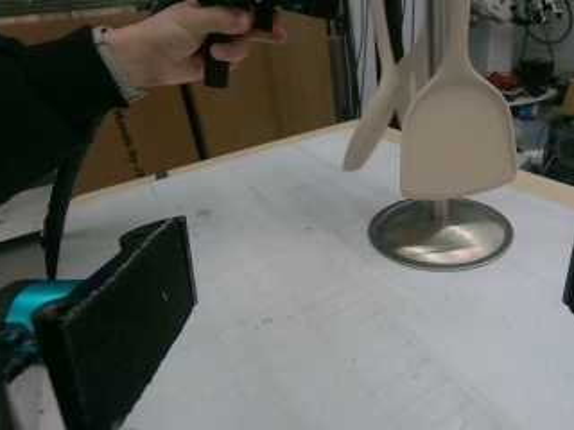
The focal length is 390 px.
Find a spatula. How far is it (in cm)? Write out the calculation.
Pixel: (456, 137)
Opposite edges: (413, 100), (504, 100)
Size in pixels = 504 - 413 = 91 px
Physical size ≈ 7.2 cm
Depth = focal length · physical size / size in pixels = 390 · 7.2 / 91 = 30.9 cm
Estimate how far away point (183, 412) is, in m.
0.255
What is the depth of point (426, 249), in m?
0.378
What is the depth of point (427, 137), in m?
0.316
